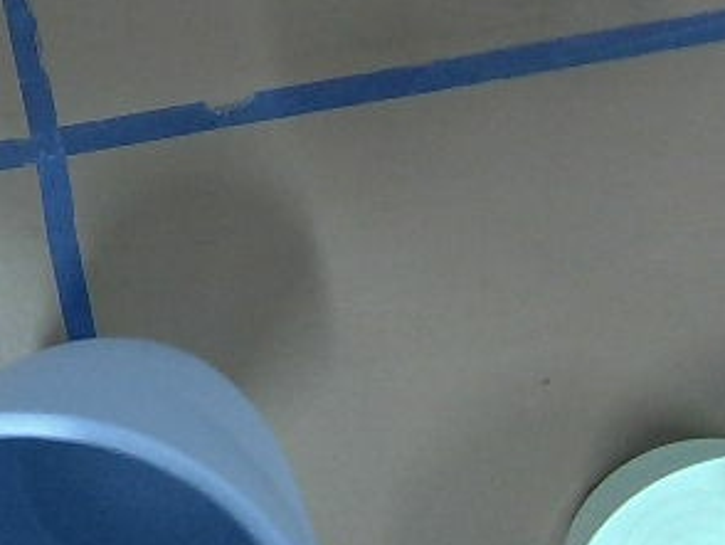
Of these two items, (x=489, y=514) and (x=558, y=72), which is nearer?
(x=558, y=72)

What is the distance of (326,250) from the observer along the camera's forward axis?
0.384 m

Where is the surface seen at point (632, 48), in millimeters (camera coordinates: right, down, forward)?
(86, -72, 379)

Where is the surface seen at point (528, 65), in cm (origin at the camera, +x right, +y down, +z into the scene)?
(5.3, -6.7, 37.7)

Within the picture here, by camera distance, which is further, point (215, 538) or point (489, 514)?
point (489, 514)

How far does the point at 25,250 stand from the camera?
0.374 meters

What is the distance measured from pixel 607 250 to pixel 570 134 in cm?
4.1

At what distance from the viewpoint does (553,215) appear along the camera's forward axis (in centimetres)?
38.8

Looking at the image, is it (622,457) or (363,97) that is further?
(622,457)

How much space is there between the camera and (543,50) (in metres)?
0.376

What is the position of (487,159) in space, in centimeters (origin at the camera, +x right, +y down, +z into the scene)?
(4.0, -3.7, 38.2)

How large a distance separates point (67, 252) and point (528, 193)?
155mm

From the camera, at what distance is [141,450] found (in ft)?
0.442

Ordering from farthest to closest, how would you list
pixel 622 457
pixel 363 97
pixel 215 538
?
pixel 622 457 > pixel 363 97 > pixel 215 538

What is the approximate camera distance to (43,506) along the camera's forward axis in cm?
23.5

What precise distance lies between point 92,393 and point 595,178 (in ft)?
0.797

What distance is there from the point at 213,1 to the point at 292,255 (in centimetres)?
8.7

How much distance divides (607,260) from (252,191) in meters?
0.121

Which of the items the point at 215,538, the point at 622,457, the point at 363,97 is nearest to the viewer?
the point at 215,538

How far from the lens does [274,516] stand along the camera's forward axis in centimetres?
14.9

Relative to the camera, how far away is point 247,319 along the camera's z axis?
15.19 inches

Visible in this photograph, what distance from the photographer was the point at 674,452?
390 mm

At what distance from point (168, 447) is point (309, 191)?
0.247m
